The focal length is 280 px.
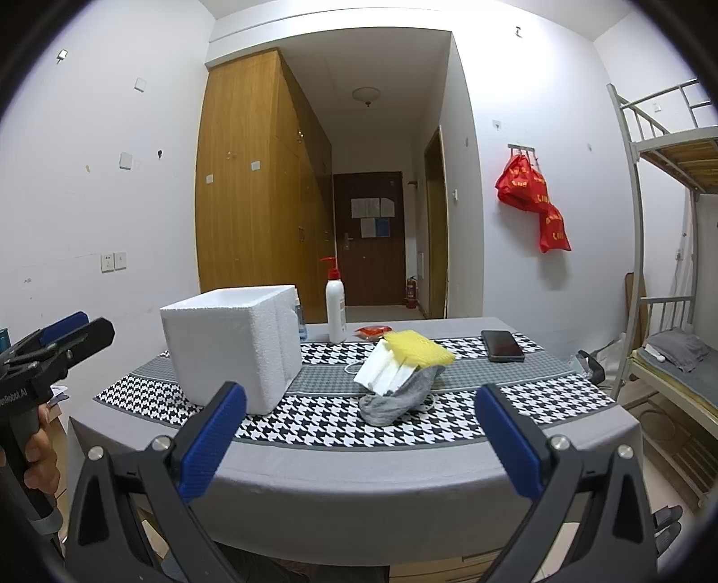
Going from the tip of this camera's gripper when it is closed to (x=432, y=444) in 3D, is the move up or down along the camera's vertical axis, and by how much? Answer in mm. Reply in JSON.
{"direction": "down", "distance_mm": 130}

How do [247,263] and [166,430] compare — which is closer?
[166,430]

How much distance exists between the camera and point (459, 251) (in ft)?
6.37

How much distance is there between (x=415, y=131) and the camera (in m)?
3.19

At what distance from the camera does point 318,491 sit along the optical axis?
0.23 meters

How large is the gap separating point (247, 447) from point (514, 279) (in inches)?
63.95

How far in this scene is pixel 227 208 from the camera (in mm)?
1592

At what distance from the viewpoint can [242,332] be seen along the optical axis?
330 millimetres

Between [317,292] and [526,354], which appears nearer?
[526,354]

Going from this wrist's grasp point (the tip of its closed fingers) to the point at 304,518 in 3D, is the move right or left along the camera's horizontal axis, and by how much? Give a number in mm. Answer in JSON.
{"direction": "left", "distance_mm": 60}

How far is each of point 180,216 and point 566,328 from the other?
8.829 feet

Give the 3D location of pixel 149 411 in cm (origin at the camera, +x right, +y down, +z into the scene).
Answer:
(-34.9, 17.7, 33.3)

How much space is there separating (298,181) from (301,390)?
2.15m

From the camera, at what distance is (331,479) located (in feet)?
0.81

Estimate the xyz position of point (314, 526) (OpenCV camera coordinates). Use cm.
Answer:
(-5.0, 24.4, 22.7)

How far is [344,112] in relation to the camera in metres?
2.68

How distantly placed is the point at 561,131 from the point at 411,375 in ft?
6.61

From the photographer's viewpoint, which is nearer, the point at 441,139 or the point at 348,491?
the point at 348,491

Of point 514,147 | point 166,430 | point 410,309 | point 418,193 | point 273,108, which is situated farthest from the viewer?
point 410,309

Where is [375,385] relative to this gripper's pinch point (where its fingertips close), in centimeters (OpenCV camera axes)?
(2.2, 8.1, 26.6)

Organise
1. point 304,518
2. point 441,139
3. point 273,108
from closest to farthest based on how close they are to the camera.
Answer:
point 304,518 < point 273,108 < point 441,139

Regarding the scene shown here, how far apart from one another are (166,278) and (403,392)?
1599 mm

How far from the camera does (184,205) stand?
4.842ft

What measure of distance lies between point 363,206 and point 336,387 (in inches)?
153.55

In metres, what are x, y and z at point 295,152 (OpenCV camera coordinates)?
(-0.540, -1.300, 2.036)

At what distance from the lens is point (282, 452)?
28.6 centimetres

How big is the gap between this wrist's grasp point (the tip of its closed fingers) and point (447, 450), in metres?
0.22
